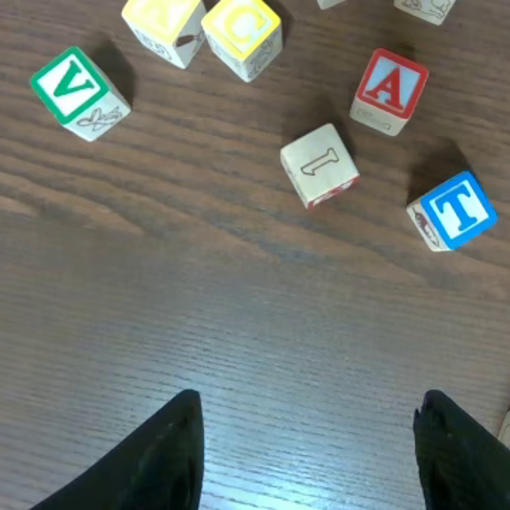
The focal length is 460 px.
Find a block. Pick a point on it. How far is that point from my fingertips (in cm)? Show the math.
Where the fingertips would meet: at (302, 418), depth: about 9.5 cm
Block: at (74, 89), depth: about 22.4 cm
Ahead = object depth - fingertip depth = 22.4 - 9.5 = 12.9 cm
Right of the fingertips: about -11.3 cm
Down from the fingertips: about -11.5 cm
Straight-line distance = sqrt(ahead^2 + right^2 + down^2) = sqrt(12.9^2 + (-11.3)^2 + (-11.5)^2) = 20.6 cm
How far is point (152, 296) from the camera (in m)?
0.254
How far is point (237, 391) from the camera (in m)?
0.254
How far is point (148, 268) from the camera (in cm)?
25.4
